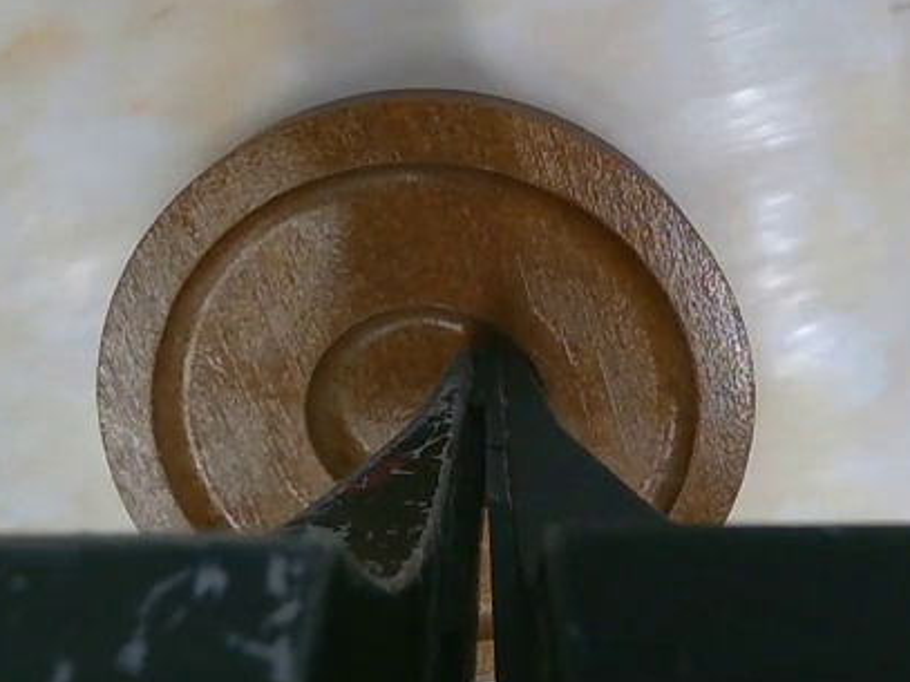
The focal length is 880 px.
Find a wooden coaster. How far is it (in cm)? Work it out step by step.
Position in the image: (296, 302)
Opposite edges: (111, 314), (735, 304)
Apparent size = sqrt((735 - 111)^2 + (314 - 304)^2) = 624 px
Actual size: about 10.3 cm
Depth = focal length * actual size / apparent size = 880 * 10.3 / 624 = 14.5 cm
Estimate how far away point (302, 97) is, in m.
0.14
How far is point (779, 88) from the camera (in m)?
0.14
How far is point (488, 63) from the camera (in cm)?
13.8
